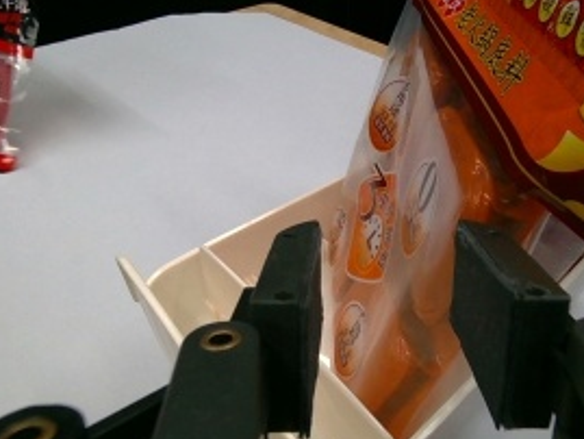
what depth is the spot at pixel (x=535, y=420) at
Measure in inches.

Approximately 2.8 inches.

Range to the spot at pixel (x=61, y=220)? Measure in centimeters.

Depth: 34.4 centimeters.

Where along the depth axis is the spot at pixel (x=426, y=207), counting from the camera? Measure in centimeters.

About 15.8 centimeters.

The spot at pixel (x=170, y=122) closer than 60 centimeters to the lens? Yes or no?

Yes

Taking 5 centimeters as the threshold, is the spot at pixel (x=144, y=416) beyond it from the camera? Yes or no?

Yes

